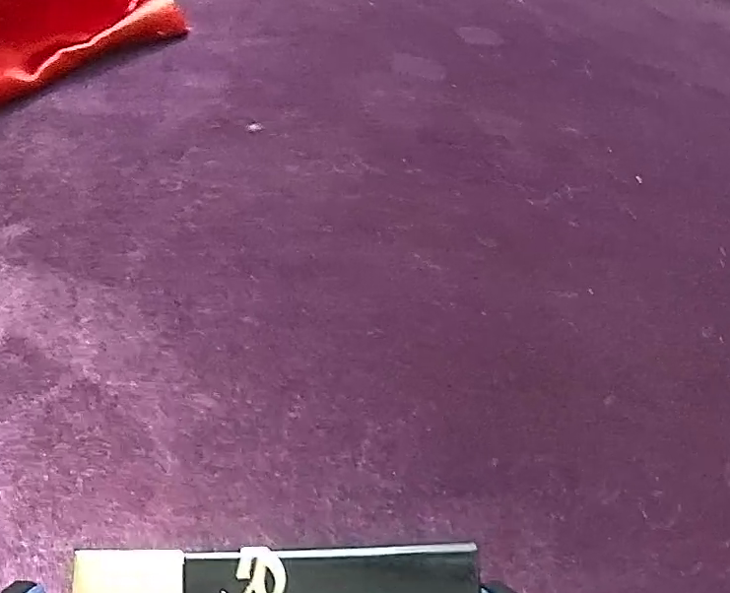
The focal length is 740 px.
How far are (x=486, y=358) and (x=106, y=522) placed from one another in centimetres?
9.6

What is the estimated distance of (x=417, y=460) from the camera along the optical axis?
162 mm

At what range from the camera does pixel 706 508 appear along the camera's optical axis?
16.6cm

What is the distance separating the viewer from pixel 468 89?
0.750ft

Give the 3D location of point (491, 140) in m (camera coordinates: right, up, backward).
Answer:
(0.038, 0.047, -0.218)

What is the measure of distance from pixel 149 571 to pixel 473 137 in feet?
0.509

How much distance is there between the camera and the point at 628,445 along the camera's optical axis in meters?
0.171

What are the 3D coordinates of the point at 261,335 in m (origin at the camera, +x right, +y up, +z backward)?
(-0.024, -0.009, -0.173)

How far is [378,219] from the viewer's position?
19.6 cm

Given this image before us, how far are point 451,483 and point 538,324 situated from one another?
4.9cm

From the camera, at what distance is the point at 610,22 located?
0.266m

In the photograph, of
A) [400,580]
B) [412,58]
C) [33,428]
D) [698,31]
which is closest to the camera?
[400,580]

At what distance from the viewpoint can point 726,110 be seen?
249 mm

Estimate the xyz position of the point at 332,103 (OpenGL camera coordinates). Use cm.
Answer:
(-0.9, 5.8, -21.7)

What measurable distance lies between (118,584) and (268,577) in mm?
26

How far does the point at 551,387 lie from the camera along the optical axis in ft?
0.579

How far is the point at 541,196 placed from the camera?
0.208 metres

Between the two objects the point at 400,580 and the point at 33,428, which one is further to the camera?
the point at 33,428

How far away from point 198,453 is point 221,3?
161 mm

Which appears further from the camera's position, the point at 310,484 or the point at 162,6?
the point at 162,6

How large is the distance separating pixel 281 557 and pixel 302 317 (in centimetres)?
7.1

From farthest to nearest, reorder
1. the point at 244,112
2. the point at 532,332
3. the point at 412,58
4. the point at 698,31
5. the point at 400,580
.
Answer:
the point at 698,31, the point at 412,58, the point at 244,112, the point at 532,332, the point at 400,580

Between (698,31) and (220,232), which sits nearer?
(220,232)
